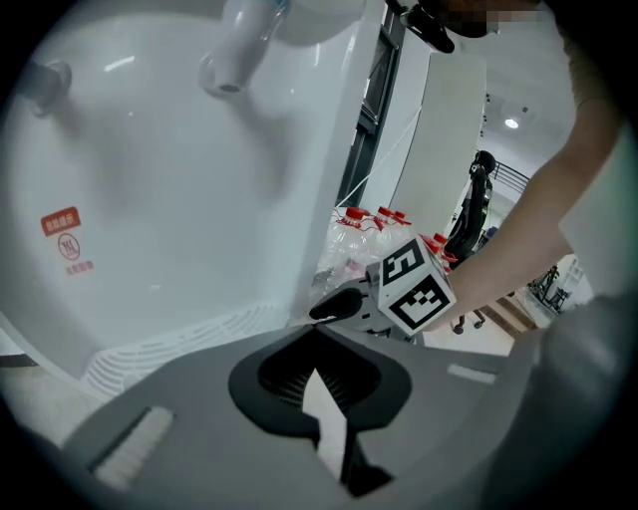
The distance from the camera to point (437, 135) is 26.0 inches.
The distance from the camera to point (364, 250) is 21.7 inches.
The distance from the camera to point (336, 242) is 20.9 inches.
The distance from the camera to point (334, 251) is 21.4 inches.
The distance from the camera to point (432, 298) is 4.7 inches.
